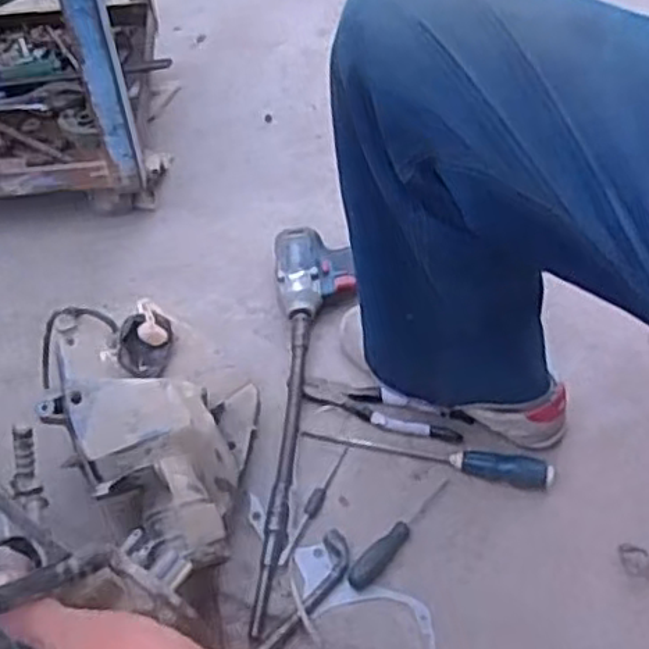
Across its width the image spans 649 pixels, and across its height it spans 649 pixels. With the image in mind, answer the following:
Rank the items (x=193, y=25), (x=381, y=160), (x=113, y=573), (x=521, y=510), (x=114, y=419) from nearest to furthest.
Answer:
1. (x=113, y=573)
2. (x=381, y=160)
3. (x=114, y=419)
4. (x=521, y=510)
5. (x=193, y=25)

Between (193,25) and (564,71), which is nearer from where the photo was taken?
(564,71)

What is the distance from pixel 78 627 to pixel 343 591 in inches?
17.82

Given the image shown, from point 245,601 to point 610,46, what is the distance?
0.568m

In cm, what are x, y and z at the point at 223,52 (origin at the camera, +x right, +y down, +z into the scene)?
(-16.1, -43.3, 130.2)

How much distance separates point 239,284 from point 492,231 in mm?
477

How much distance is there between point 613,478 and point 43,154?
76.6 cm

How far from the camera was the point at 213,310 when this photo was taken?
100.2cm

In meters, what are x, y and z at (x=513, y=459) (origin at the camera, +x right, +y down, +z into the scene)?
(0.189, 0.135, 0.844)

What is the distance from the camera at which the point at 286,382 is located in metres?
0.936

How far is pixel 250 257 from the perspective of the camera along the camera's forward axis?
1055 mm

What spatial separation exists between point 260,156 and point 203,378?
1.417 feet

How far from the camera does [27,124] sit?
1.096m

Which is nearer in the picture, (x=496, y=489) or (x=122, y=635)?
(x=122, y=635)

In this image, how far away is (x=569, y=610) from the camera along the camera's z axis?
771 millimetres

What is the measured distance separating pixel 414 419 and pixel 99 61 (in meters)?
0.511

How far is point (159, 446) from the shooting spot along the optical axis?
750 mm

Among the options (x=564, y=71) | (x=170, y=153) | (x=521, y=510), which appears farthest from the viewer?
(x=170, y=153)

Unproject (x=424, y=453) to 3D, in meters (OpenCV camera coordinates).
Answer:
(0.104, 0.134, 0.874)

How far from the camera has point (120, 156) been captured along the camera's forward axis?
991mm

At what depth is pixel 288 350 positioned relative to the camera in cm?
95.8

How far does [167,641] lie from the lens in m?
0.359
